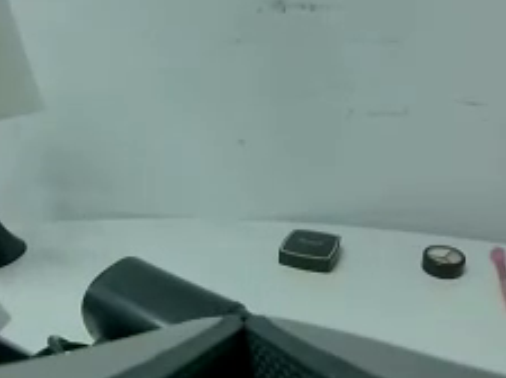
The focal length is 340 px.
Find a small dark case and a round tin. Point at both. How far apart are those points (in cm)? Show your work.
Small dark case: at (311, 248), depth ≈ 38.1 cm
Round tin: at (444, 262), depth ≈ 33.0 cm
Difference in the image plane ≈ 14.1 cm
Depth difference = 38.1 − 33.0 = 5.1 cm
Total distance = √(difference in the image plane² + depth difference²) = √(14.1² + 5.1²) = 15.0 cm
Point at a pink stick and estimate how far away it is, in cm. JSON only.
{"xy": [504, 282], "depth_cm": 30.0}
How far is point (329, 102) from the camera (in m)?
0.454
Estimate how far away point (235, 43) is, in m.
0.453
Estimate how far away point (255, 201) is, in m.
0.496
